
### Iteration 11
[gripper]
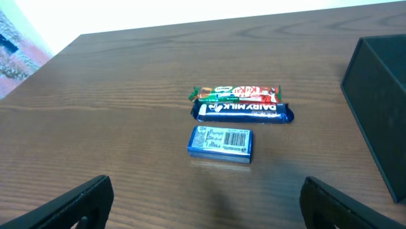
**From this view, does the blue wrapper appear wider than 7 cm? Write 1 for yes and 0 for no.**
0

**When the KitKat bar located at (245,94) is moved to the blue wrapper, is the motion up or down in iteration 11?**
down


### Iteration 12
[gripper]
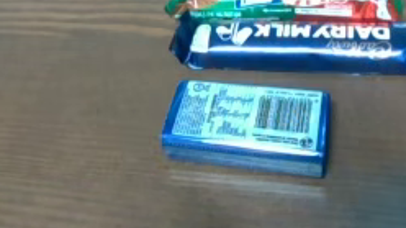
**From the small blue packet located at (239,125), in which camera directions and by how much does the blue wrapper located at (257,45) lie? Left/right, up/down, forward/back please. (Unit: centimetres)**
1 to the right, 4 up and 4 forward

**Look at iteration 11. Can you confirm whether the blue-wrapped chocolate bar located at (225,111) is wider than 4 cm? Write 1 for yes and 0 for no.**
0

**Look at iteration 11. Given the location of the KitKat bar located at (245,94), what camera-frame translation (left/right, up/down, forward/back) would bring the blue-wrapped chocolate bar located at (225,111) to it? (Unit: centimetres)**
3 to the right, 3 up and 1 forward

